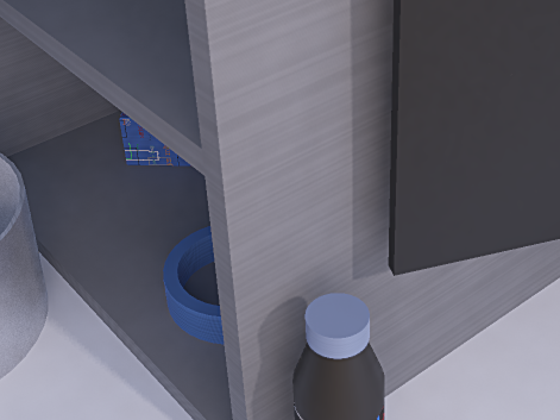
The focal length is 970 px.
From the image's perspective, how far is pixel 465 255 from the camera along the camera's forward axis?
1.602 feet

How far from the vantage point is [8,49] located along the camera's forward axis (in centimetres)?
74.9

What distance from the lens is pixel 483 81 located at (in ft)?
1.401

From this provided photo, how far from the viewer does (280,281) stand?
476mm

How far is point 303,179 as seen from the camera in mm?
452

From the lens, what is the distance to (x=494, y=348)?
24.45 inches

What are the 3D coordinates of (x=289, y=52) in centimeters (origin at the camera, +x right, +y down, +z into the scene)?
(0.4, -6.6, 40.8)

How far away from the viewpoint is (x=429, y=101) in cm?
42.6

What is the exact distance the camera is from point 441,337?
1.980ft

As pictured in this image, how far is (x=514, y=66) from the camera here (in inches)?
16.79
